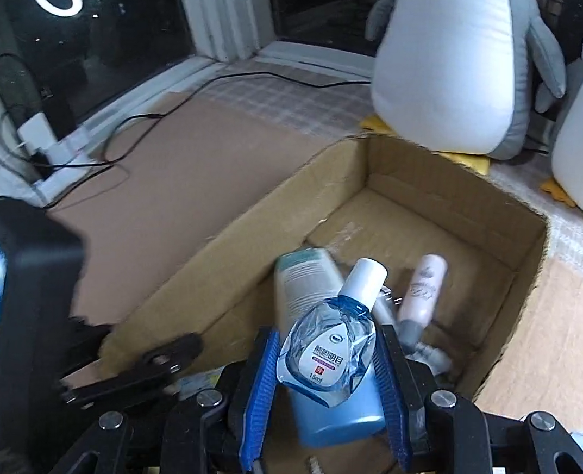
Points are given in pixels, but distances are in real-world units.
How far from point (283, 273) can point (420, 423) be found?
167 mm

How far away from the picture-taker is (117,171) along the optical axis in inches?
15.56

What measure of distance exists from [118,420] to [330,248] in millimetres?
207

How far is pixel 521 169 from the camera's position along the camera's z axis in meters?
0.297

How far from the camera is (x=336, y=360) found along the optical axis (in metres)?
0.106

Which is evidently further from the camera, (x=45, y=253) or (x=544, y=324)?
(x=544, y=324)

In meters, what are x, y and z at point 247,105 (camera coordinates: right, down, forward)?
(-0.064, -0.183, 0.444)

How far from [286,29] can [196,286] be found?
1.727 feet

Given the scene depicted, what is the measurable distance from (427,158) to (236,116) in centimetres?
28.2

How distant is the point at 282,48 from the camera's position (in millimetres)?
535

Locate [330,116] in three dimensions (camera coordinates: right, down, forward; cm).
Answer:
(4.5, -15.0, 39.6)

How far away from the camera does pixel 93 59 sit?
0.426 metres

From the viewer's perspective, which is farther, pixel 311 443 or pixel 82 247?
pixel 311 443

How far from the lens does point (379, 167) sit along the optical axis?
0.911ft

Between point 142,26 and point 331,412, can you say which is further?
point 142,26

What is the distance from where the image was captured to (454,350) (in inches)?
7.50

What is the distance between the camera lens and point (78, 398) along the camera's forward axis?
0.388ft
